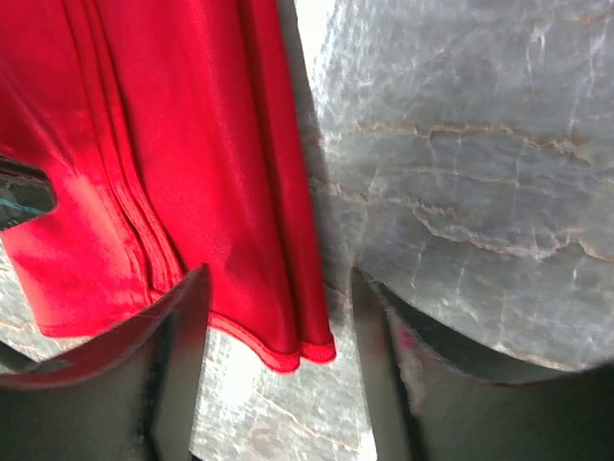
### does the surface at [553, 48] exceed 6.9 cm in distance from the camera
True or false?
true

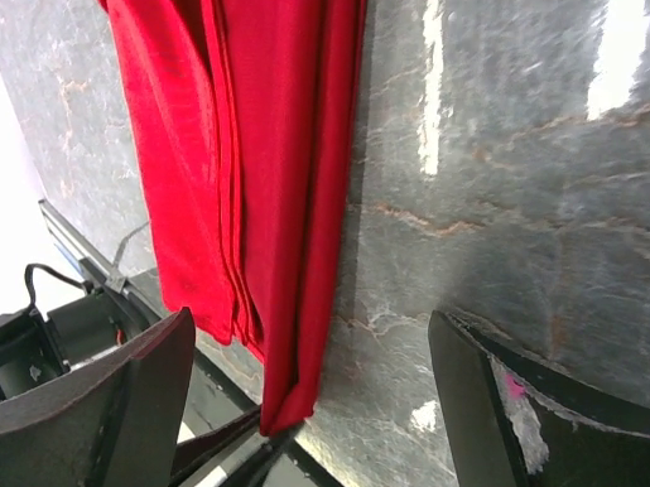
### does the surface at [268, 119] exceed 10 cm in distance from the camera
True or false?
true

